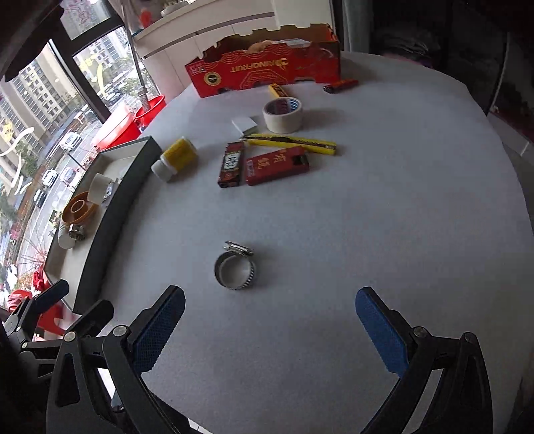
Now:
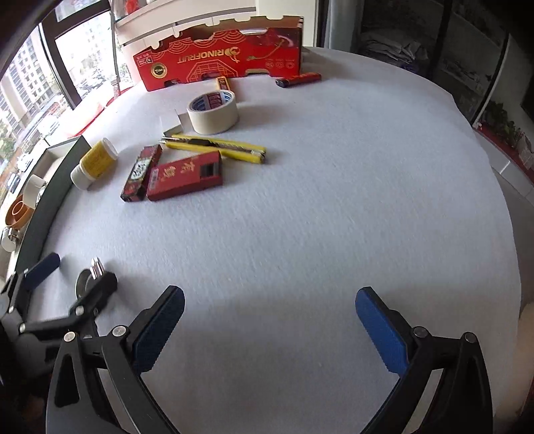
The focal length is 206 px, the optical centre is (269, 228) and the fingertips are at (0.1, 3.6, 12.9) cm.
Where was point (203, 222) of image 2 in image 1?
[300, 199]
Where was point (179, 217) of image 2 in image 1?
[278, 196]
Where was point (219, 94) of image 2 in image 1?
[286, 100]
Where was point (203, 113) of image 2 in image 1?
[280, 116]
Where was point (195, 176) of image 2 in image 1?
[288, 164]
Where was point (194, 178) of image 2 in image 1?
[288, 166]
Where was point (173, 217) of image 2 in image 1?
[272, 197]
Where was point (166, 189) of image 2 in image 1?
[264, 175]
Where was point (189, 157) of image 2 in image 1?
[277, 150]
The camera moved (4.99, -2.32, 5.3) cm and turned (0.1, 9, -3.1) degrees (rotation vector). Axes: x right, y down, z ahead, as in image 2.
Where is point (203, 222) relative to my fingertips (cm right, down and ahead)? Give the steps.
Same point in image 1: (300, 199)
Lens distortion: small
Corrected for the turn = (300, 199) rotated by (-0.1, -9, 3.1) degrees = (269, 201)
Shift in x = 269 − 203 = 66 px
Pixels from centre = 269 − 269 = 0 px
Depth = (focal length × move right − pixels from centre × move ahead) / shift = (206 × 4.99 − 0 × 5.3) / 66 = (1027.94 − 0) / 66 = 1027.94 / 66 = 15.6 cm
Right of the camera ≈ -5.2 cm
Down from the camera ≈ -0.4 cm
Offset = (right, down, depth) − fingertips = (-5.2, -0.4, 15.6) − (0.1, 3.6, 12.9) = (-5.3, -4.0, 2.7) cm
If I closed now, would that point be between the fingertips? no
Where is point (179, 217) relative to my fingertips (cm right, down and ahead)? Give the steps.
Same point in image 1: (278, 196)
Lens distortion: too large to triangulate
Depth by eye ≈ 15.1 cm
Right of the camera ≈ -7.1 cm
Down from the camera ≈ -0.9 cm
Offset = (right, down, depth) − fingertips = (-7.1, -0.9, 15.1) − (0.1, 3.6, 12.9) = (-7.2, -4.5, 2.2) cm
If I closed now, would that point be between the fingertips? no
